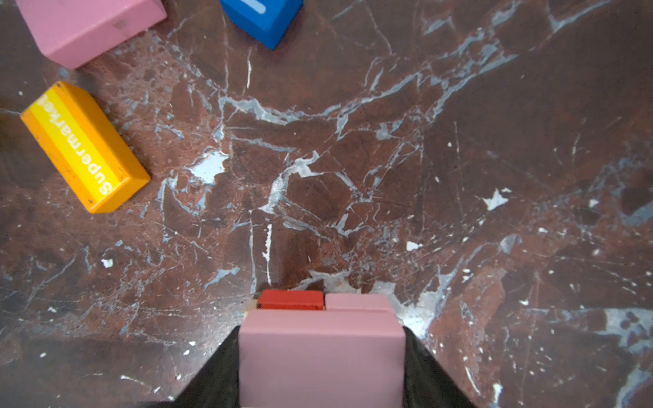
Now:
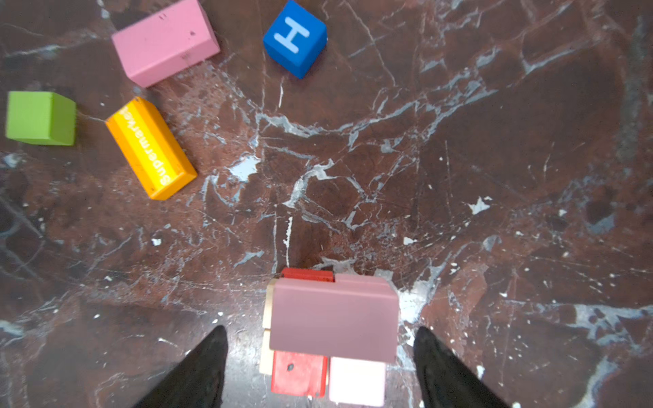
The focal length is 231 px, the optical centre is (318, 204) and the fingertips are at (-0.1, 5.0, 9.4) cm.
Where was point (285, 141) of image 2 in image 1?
[257, 131]
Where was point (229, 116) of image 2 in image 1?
[185, 101]
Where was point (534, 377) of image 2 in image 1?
[558, 392]
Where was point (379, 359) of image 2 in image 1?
out of view
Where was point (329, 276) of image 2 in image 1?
[318, 302]
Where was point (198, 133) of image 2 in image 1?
[148, 126]
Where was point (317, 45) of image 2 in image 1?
[290, 3]
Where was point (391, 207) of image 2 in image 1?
[391, 207]
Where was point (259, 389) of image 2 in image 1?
out of view
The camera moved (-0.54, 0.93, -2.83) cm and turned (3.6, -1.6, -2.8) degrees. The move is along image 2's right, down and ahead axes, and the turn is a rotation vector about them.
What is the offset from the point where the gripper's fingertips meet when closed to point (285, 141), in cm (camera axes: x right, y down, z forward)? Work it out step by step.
Match in image 1: (257, 131)
Lens distortion: small
Corrected for the turn = (257, 131) rotated by (-3.6, 1.6, 2.8) degrees = (268, 144)
Disparity in x = 268 - 285 = -17 px
Pixels from centre = 268 - 318 = -50 px
Depth = (focal length × move right - pixels from centre × move ahead) / disparity = (231 × (-0.54) - (-50) × (-2.83)) / (-17) = (-124.74 - 141.5) / (-17) = -266.24 / (-17) = 15.7 cm
Right of the camera ≈ -2.3 cm
Down from the camera ≈ -4.0 cm
Offset = (right, down, depth) - fingertips = (-2.3, -4.0, 15.7) - (-0.1, 5.0, 9.4) = (-2.2, -9.0, 6.3) cm
Would closing now pinch that exact spot? no
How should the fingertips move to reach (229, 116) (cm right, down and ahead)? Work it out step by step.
Match in image 1: (185, 101)
Lens distortion: small
Corrected for the turn = (185, 101) rotated by (-3.6, 1.6, 2.8) degrees = (201, 113)
Disparity in x = 201 - 229 = -28 px
Pixels from centre = 201 - 318 = -117 px
Depth = (focal length × move right - pixels from centre × move ahead) / disparity = (231 × (-0.54) - (-117) × (-2.83)) / (-28) = (-124.74 - 331.11) / (-28) = -455.85 / (-28) = 16.3 cm
Right of the camera ≈ -6.3 cm
Down from the camera ≈ -5.9 cm
Offset = (right, down, depth) - fingertips = (-6.3, -5.9, 16.3) - (-0.1, 5.0, 9.4) = (-6.2, -10.9, 6.9) cm
Would closing now pinch that exact spot? no
